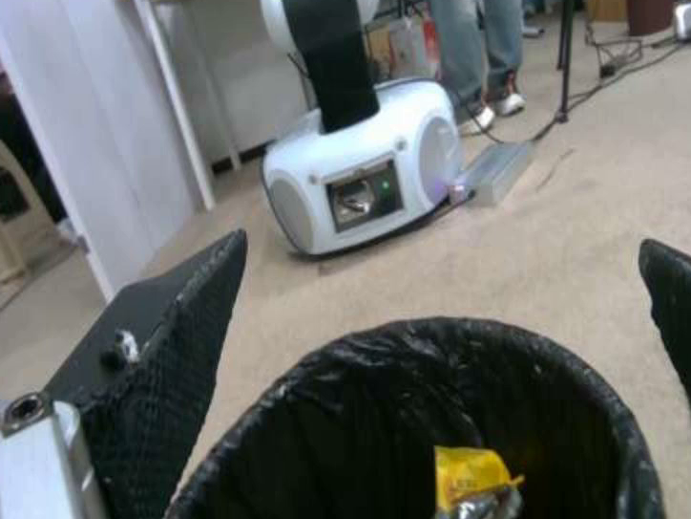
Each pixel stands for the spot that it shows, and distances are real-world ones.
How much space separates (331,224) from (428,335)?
80.5 centimetres

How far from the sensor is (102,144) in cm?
151.8

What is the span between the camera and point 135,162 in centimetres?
166.8

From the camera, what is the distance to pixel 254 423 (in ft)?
0.979

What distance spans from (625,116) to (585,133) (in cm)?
12.3

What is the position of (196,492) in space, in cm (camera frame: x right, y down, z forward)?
(-8.4, 10.0, 27.3)

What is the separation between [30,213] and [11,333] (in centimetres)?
74.9

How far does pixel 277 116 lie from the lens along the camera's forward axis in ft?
7.472

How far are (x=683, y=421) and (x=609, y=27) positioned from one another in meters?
1.992

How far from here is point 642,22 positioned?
1.733m

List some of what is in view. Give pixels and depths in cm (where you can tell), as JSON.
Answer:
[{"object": "black bag liner", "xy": [389, 425], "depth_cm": 31.7}, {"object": "yellow wrapper", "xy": [471, 483]}]

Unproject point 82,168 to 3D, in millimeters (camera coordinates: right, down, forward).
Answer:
(-752, -196, 1403)

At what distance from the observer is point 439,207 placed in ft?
3.825

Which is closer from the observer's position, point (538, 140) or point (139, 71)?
point (538, 140)

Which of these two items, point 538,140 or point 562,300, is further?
point 538,140

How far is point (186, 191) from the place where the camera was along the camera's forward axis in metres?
1.926

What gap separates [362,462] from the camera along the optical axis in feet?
1.069

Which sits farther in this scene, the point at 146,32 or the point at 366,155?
the point at 146,32
